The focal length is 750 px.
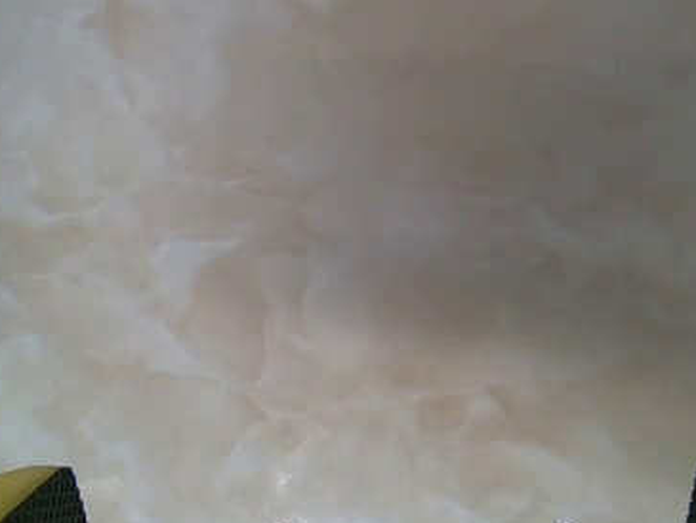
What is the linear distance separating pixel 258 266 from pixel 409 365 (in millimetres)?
37

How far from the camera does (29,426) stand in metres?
0.186

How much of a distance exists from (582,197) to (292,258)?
0.057 meters

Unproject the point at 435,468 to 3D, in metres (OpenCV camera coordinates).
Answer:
(0.016, 0.037, 0.136)

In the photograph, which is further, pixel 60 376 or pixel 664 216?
pixel 60 376

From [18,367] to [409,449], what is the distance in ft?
0.339

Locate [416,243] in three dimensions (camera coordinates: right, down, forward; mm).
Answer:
(12, -3, 135)

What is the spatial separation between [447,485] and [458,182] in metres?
0.054

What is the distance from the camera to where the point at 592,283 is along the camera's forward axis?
121 mm

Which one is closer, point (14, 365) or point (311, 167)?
point (311, 167)

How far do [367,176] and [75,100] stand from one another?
0.077 metres

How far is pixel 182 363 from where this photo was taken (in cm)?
16.2

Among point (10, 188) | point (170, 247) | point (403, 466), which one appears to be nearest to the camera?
point (403, 466)

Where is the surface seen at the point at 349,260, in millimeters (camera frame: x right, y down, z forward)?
(0, 0, 142)

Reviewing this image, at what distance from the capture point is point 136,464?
0.558ft

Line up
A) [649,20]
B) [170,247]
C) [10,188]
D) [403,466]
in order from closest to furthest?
[649,20], [403,466], [170,247], [10,188]

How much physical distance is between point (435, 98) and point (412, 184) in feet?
0.052

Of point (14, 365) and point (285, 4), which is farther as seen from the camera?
point (14, 365)

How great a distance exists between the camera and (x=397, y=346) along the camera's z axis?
0.138 m

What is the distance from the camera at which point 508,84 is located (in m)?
0.125

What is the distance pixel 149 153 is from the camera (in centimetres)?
16.3

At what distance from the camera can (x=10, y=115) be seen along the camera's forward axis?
0.183m

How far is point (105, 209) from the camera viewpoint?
0.559ft
